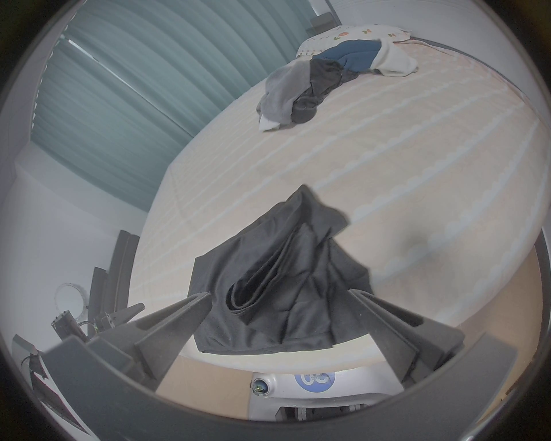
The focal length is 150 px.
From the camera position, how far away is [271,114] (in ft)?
1.016

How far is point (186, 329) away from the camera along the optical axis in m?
0.060

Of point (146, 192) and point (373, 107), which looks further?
point (146, 192)

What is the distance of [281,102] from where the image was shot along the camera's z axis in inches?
11.14

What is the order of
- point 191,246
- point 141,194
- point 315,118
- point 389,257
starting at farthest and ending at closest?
1. point 141,194
2. point 191,246
3. point 315,118
4. point 389,257

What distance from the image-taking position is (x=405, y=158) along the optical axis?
0.162 meters

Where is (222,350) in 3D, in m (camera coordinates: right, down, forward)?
(-0.085, 0.207, 0.184)

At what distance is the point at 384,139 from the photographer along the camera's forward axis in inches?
7.45

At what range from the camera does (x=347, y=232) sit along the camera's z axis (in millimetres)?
175

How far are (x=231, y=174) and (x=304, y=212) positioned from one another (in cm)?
27.0

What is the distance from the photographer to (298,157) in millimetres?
275

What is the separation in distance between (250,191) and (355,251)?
9.13 inches

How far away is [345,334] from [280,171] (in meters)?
0.278

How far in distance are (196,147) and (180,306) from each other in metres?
1.049

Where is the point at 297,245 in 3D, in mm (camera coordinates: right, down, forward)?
(29, 31, 188)

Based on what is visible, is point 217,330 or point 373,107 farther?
point 373,107

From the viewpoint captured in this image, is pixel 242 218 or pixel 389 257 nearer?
pixel 389 257

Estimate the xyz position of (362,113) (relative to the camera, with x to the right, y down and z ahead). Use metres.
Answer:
(0.176, -0.217, 0.233)

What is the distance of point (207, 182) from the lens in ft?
1.509

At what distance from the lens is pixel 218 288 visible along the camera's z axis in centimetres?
22.6

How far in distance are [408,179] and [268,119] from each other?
1.097 ft

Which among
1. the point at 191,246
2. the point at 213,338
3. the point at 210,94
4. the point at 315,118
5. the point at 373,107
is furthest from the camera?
the point at 210,94

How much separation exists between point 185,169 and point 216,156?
354 mm
